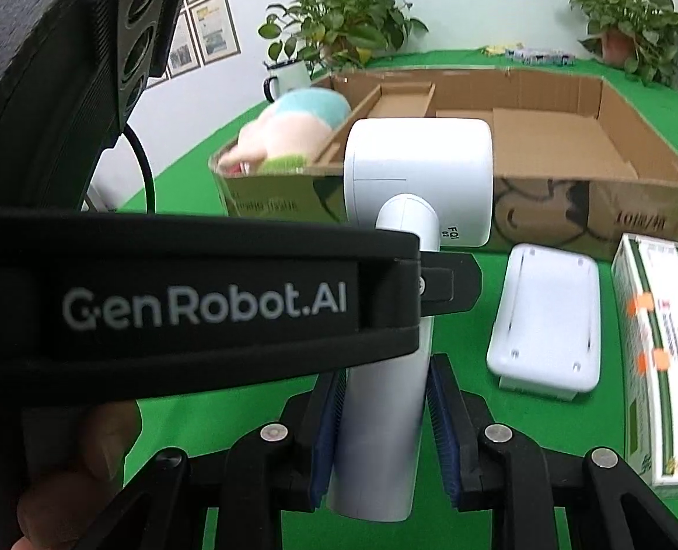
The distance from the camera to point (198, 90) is 199cm.
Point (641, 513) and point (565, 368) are 14cm apart.
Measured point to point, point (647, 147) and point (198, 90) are 237cm apart.
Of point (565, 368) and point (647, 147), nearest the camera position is point (565, 368).
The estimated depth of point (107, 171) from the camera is 295cm.
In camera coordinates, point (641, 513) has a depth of 4cm.
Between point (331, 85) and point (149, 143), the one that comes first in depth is point (331, 85).
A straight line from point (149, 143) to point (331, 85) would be 258cm long.
